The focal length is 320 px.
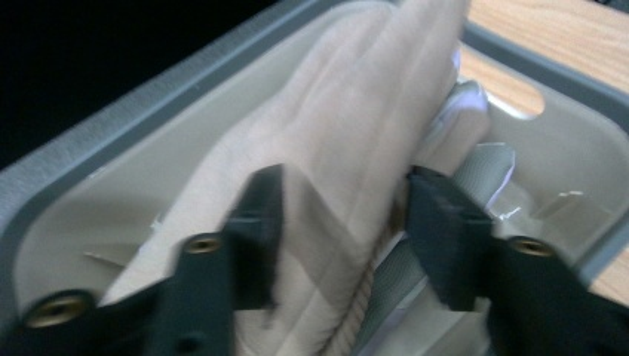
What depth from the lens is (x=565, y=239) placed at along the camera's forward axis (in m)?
0.171

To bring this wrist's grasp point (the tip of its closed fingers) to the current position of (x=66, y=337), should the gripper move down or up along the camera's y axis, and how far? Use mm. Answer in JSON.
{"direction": "down", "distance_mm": 19}

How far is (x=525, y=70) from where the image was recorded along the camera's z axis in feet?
0.510

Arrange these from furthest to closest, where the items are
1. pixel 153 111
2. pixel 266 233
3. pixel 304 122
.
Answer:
pixel 153 111
pixel 304 122
pixel 266 233

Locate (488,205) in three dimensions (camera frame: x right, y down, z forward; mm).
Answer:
(88, 14, 162)

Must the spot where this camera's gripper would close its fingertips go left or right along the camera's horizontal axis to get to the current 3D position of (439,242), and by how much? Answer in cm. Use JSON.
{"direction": "right", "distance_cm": 2.3}

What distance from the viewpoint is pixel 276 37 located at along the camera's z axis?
198mm

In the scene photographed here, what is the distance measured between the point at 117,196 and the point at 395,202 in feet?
0.553

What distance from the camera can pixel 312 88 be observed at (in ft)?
0.516

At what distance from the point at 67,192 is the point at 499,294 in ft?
0.678

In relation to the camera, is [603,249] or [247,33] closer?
[603,249]

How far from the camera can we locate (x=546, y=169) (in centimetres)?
18.1

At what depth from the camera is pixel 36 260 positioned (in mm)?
173

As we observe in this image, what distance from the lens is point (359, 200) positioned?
0.108m

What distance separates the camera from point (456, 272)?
0.245 ft

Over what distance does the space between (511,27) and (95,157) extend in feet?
1.081

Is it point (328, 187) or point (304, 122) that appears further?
point (304, 122)

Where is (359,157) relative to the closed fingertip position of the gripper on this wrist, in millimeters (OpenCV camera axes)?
(7, -14, 2)

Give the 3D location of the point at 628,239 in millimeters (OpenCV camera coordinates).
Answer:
(112, 22, 115)

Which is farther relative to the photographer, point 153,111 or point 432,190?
point 153,111

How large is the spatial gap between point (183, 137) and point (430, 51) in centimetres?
14.8

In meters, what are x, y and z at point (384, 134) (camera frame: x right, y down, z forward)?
(0.026, -0.016, 0.119)

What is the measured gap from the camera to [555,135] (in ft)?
0.539

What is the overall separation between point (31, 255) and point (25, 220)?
0.020 meters

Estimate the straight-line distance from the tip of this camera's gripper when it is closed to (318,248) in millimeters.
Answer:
21

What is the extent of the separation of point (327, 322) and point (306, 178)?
4.9 centimetres

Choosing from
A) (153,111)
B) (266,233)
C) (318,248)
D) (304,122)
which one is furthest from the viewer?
(153,111)
